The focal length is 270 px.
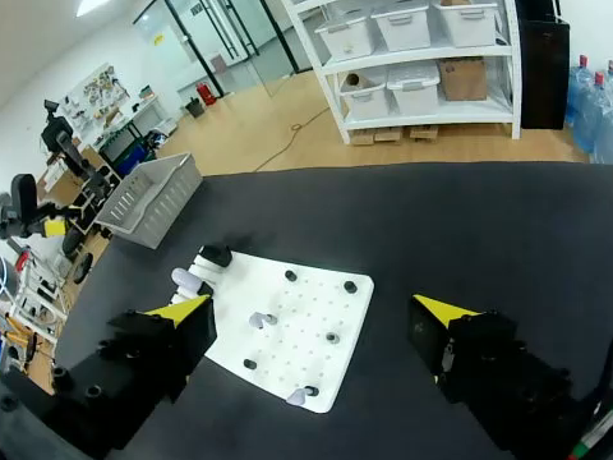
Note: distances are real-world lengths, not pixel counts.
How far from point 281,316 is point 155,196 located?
390 mm

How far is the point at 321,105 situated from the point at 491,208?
237.0 cm

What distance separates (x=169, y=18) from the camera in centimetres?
297.5

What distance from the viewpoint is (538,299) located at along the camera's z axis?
0.623 ft

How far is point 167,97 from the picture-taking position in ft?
13.279

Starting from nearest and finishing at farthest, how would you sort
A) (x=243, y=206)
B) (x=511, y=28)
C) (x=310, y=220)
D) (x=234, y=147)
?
(x=310, y=220) → (x=243, y=206) → (x=511, y=28) → (x=234, y=147)

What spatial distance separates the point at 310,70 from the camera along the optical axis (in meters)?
3.161

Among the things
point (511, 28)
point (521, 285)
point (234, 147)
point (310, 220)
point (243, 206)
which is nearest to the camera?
point (521, 285)

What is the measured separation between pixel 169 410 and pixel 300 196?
0.394 m

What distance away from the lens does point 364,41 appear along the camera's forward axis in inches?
45.66

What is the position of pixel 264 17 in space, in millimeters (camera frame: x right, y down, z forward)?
(-590, -2722, 2668)

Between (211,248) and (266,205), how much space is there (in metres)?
0.121

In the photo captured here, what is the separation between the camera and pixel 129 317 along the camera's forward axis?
2.86 inches

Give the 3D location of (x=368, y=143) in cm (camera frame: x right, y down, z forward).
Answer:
(40.8, -56.8, 169.2)

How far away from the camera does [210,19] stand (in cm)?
292.2

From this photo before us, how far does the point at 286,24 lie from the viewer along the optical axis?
2745 mm

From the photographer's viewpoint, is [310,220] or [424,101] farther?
[424,101]

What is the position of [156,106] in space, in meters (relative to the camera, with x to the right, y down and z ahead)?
(-2.707, -2.105, 3.894)

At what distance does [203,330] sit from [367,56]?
60.41 inches

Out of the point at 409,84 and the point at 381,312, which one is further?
the point at 409,84

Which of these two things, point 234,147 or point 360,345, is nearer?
point 360,345

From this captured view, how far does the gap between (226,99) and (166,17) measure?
1935 mm

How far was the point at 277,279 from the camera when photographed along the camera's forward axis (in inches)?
13.53
